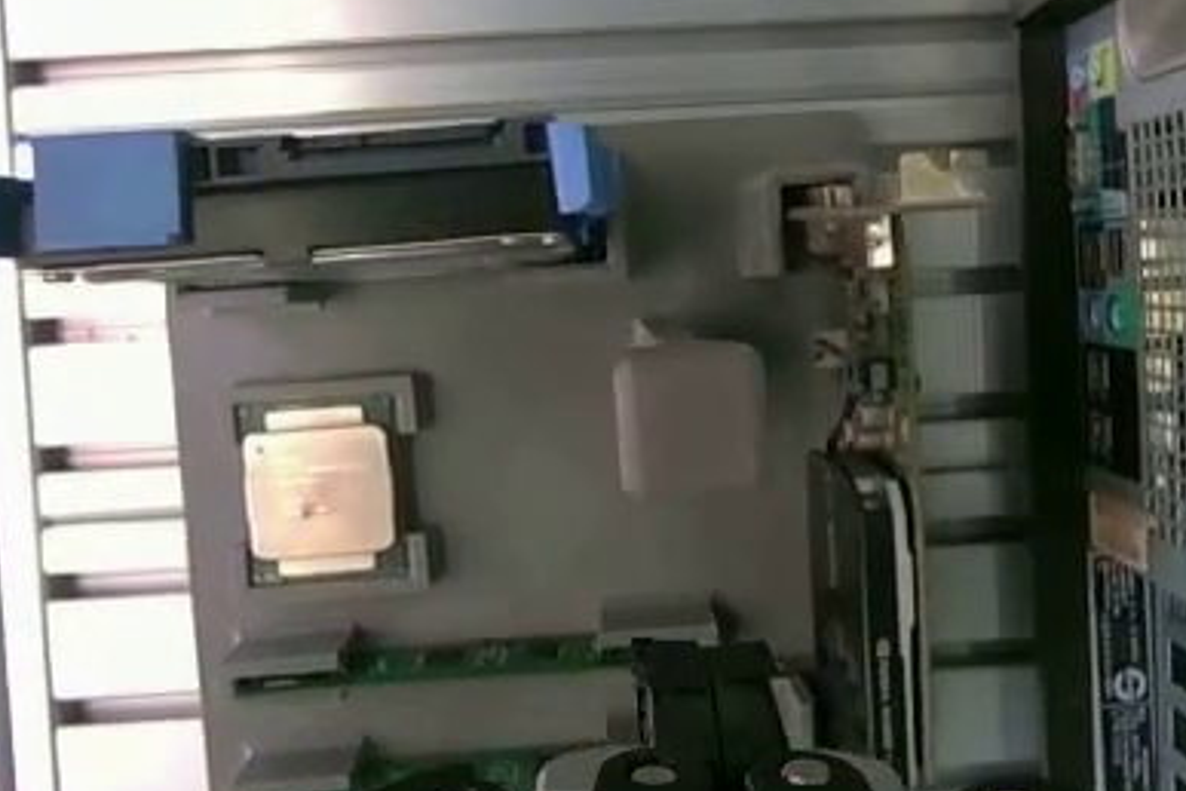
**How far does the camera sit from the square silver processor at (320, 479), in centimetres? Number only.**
35.6

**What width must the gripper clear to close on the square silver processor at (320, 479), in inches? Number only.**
1.7

